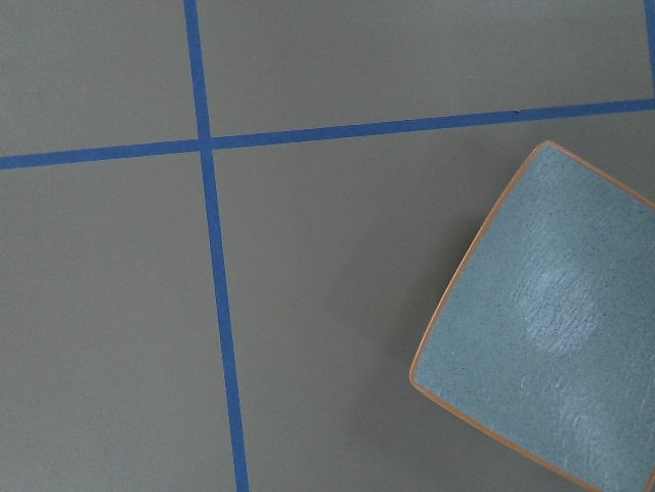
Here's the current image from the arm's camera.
Prompt: What is the true 3D distance from point <382, 197> to point <305, 434>? (in meters) Return JSON.
Response: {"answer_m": 0.211}

Prompt: How far would I have to move to get from point <561, 105> to point <504, 90> in a straight line? (in meters) Return JSON.
Response: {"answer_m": 0.053}

Prompt: is point <561, 105> closer than 0.2 metres to the camera
Return JSON.
Response: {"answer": false}

Prompt: How far away does point <382, 197> sit from the point where this was shot? (in meters) Return JSON.
Response: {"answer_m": 0.406}

Prompt: Say the depth of point <504, 90>. (in meters) Return JSON.
Response: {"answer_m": 0.414}

Prompt: Please tell me the depth of point <249, 62> as seen from the camera. (in meters) Return JSON.
Response: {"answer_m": 0.398}

Prompt: Where along the depth axis is point <79, 235>, counting from the camera? (in meters) Return JSON.
Response: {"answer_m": 0.389}

